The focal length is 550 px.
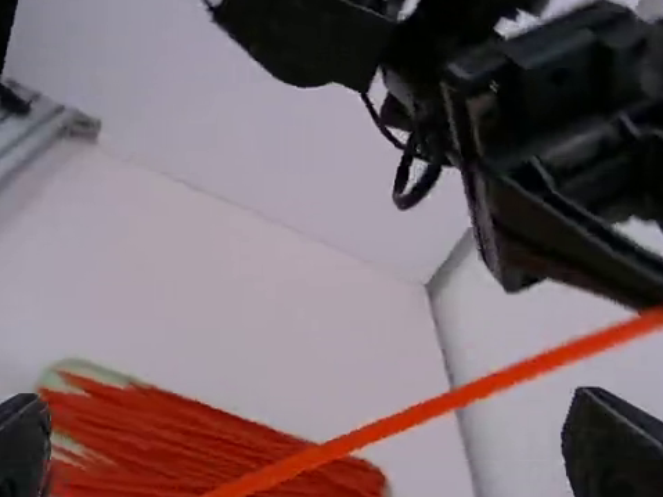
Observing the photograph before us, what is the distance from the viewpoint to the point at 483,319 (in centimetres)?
84.2

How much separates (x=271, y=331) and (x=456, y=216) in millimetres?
393

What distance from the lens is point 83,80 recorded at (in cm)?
78.1

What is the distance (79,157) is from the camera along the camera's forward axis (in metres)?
0.784

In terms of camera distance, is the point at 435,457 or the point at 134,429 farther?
the point at 435,457

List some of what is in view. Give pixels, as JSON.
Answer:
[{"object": "tie", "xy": [417, 411]}]

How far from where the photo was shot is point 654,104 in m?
0.180

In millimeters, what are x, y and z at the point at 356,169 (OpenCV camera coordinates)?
(39, -127, 868)

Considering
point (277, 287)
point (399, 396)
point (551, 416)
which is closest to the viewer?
point (551, 416)

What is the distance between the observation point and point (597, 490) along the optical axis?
8.9 cm

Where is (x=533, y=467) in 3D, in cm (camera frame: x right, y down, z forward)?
(22.8, 24.7, 63.3)

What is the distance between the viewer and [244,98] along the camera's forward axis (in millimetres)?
802

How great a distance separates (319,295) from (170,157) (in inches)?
12.65

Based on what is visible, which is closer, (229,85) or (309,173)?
(229,85)

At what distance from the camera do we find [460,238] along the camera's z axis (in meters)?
0.948

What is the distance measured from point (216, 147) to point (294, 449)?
1.569 ft

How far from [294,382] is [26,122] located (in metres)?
0.511

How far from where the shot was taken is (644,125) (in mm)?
182
